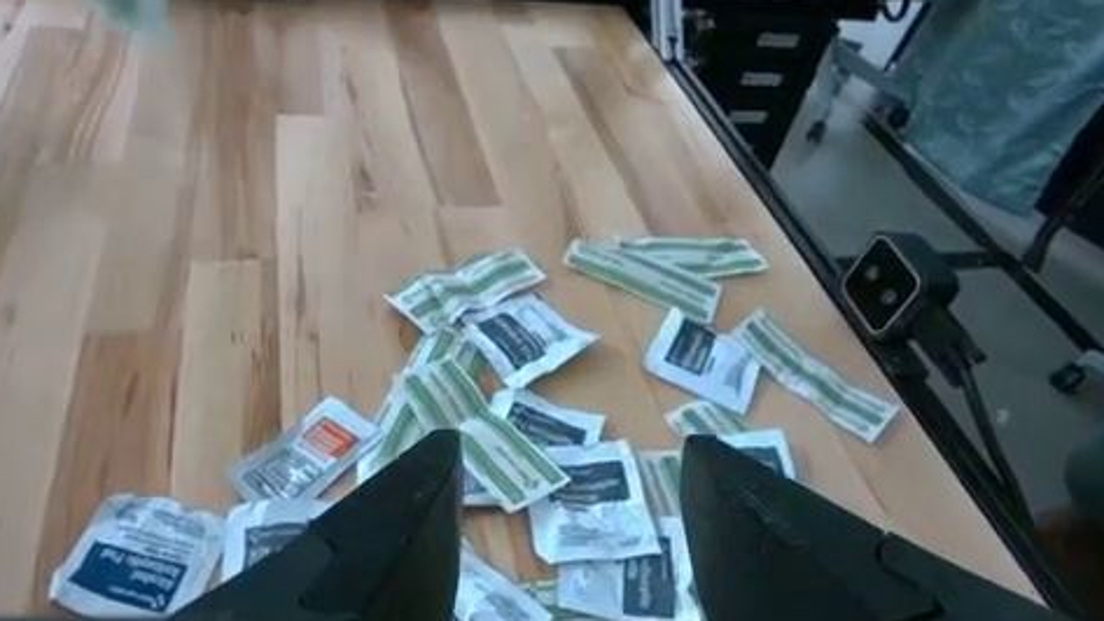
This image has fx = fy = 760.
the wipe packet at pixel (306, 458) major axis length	0.059 m
